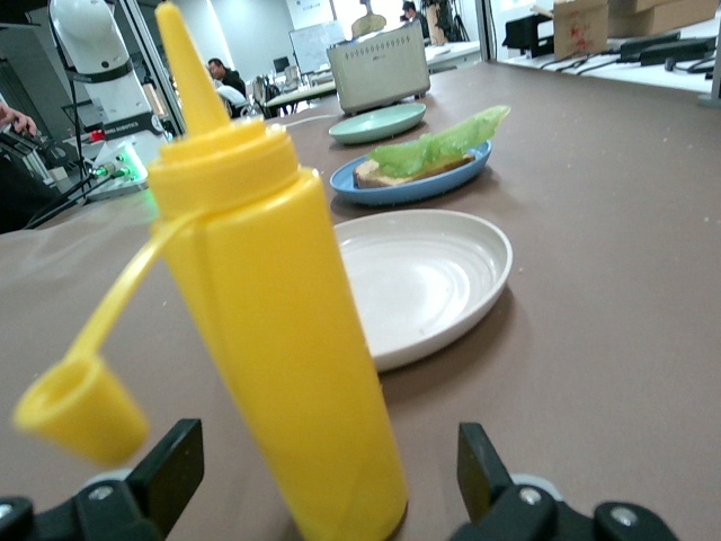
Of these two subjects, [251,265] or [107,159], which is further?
[107,159]

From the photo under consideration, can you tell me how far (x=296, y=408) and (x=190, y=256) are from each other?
0.051 metres

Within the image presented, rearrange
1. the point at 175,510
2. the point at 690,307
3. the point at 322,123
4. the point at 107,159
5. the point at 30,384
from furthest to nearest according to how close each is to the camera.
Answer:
the point at 322,123 → the point at 107,159 → the point at 30,384 → the point at 690,307 → the point at 175,510

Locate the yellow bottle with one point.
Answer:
[277, 328]

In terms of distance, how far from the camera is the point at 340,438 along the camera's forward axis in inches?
5.08

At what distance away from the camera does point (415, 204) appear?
469 millimetres

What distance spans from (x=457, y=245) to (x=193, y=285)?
0.844 ft

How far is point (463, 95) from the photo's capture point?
3.396 ft

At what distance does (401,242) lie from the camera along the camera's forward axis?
36.7 centimetres

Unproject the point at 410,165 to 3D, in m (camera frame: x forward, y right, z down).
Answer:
(0.490, 0.053, -0.121)

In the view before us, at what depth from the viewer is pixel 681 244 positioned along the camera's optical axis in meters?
0.284

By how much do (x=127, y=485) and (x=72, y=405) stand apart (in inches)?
1.71

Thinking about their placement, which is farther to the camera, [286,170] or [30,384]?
[30,384]

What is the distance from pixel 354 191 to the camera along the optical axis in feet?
1.593

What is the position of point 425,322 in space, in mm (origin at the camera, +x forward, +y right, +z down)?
(267, 38, 31)

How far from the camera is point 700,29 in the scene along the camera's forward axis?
102.2 centimetres

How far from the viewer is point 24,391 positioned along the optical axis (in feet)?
1.056

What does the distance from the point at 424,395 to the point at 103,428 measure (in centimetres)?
16.1
